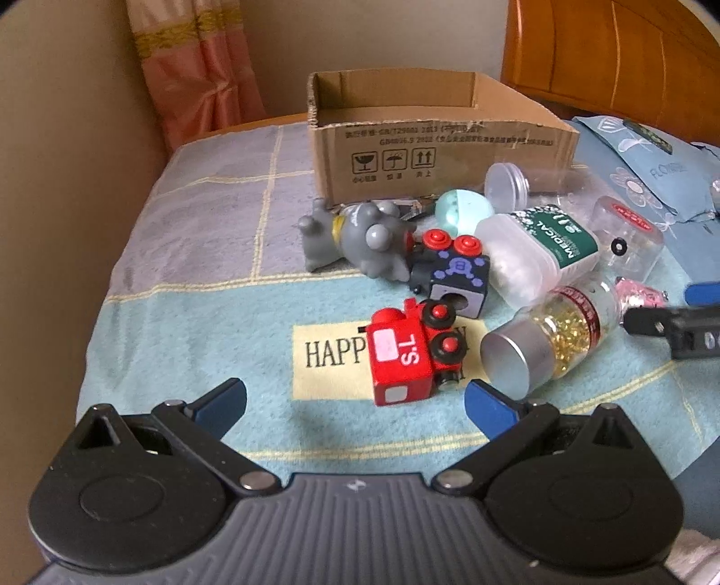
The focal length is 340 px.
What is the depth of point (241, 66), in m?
0.60
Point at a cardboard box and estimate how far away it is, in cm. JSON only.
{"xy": [388, 132], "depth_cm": 23.0}
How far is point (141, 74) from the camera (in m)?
0.48
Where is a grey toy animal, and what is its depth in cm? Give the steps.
Position in the image: (368, 234)
Endpoints: (300, 231), (413, 243)
Size in pixels = sqrt((413 - 300)^2 + (243 - 231)^2) = 114 px
True size ≈ 7.2 cm
Depth = focal length * true size / size in pixels = 340 * 7.2 / 114 = 21.5 cm
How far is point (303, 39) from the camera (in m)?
0.72
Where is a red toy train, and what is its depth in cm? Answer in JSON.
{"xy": [416, 352], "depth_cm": 16.1}
